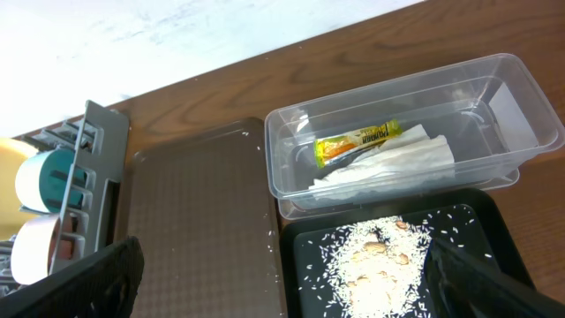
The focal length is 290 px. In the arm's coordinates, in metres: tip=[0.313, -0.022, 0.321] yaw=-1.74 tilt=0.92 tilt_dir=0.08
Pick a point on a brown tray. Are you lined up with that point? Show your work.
Brown tray: at (200, 222)
Going straight down, the gripper lands at: (356, 289)
Gap right in the picture ~ -0.243 m
Gap up in the picture ~ 0.104 m
Picture right, in the arm's axes = (cos(yaw), sin(yaw)) = (cos(-1.74), sin(-1.74)) = (-0.168, -0.986)
Picture up, in the arm's axes = (-sin(yaw), cos(yaw)) = (0.986, -0.168)
Move = gap right * picture right + gap up * picture up = -0.243 * (-0.168, -0.986) + 0.104 * (0.986, -0.168) = (0.143, 0.222) m
Goal = tip + move = (0.313, -0.022) + (0.143, 0.222) = (0.456, 0.200) m
Length of the move = sqrt(0.143**2 + 0.222**2) = 0.264 m
Lined up (within 0.02 m)? 0.264 >= 0.02, so no
